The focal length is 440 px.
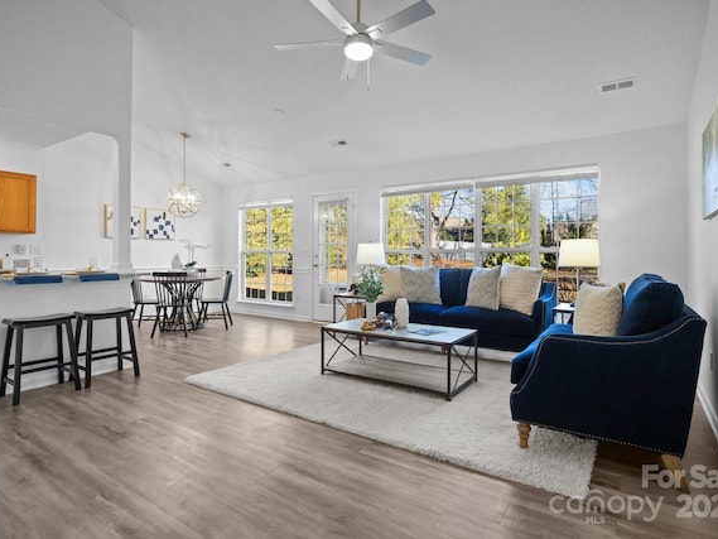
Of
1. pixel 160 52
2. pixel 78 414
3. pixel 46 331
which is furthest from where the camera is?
pixel 160 52

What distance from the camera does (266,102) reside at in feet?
17.4

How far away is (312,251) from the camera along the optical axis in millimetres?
7535

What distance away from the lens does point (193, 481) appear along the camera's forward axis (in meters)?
2.15

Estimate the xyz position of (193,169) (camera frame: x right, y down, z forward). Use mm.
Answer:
(-3064, -1851, 8202)

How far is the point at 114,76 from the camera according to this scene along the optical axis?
4276 millimetres

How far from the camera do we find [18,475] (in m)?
2.22

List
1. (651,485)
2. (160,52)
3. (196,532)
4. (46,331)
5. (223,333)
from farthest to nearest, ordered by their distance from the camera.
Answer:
(223,333) > (160,52) > (46,331) > (651,485) > (196,532)

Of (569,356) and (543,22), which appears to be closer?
(569,356)

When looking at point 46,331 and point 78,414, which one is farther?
point 46,331

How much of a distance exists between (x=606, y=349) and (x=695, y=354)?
361mm

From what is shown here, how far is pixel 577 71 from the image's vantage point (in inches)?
152

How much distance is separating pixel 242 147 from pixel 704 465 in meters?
6.46

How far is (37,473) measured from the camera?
223 cm

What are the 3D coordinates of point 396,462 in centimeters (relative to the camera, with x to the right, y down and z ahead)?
(20, 103, 234)

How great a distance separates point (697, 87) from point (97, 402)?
17.9 ft

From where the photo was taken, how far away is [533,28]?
11.3ft

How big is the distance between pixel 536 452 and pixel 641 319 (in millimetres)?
897

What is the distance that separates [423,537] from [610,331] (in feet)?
5.59

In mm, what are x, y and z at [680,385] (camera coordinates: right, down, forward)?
(1506, 543, 2016)

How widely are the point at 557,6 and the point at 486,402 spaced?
2968 mm

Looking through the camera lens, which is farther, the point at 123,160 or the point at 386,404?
the point at 123,160

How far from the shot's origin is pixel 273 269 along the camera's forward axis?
825cm
